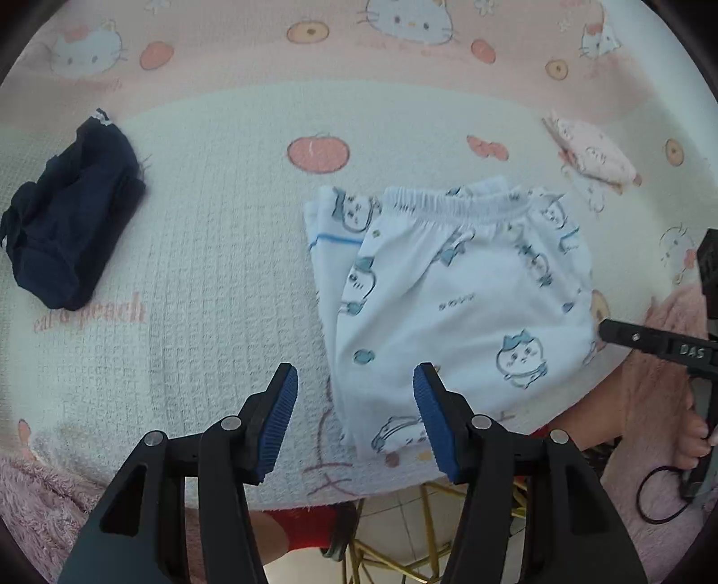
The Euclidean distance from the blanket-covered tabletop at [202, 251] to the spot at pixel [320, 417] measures 5.8 in.
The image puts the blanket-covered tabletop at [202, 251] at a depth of 7.4 in.
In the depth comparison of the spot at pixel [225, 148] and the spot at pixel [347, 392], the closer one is the spot at pixel [347, 392].
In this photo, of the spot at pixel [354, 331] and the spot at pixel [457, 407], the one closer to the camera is the spot at pixel [457, 407].
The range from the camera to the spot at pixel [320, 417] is 6.4 in.
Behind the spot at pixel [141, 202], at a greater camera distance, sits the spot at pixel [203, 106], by 2.0 in.
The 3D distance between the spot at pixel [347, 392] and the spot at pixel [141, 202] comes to 9.8 in.
